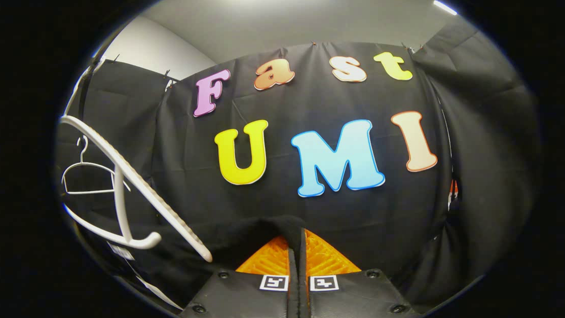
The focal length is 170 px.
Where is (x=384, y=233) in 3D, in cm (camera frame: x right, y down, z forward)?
(41.4, 35.4, 50.7)

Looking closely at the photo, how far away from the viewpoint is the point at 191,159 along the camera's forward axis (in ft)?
2.72

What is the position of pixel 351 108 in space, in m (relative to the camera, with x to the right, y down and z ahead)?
(0.314, -0.267, 0.663)

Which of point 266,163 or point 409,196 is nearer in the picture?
point 409,196

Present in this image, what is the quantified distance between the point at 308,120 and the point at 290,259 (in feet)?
2.33

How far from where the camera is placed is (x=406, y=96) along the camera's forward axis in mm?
575

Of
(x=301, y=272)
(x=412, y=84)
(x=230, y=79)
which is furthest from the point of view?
(x=230, y=79)

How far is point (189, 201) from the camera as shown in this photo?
0.77 m

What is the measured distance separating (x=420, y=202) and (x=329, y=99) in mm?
687

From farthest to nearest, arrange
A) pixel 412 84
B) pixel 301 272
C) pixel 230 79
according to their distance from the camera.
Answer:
pixel 230 79 → pixel 412 84 → pixel 301 272

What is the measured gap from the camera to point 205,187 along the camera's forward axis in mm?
778

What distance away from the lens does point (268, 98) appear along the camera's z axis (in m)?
0.83

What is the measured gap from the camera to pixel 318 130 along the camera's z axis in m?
0.70

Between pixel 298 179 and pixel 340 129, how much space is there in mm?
312

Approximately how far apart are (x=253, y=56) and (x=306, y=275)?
1258mm

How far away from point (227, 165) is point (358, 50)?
1086 millimetres

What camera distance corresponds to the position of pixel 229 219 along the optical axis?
2.361 feet

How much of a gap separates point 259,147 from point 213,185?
0.33 meters

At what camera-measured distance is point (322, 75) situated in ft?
2.46

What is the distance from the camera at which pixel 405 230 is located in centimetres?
47.2

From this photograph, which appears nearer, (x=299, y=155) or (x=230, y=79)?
(x=299, y=155)

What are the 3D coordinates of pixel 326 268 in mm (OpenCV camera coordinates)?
(24, 75, 74)

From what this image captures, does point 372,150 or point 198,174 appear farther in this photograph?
point 198,174
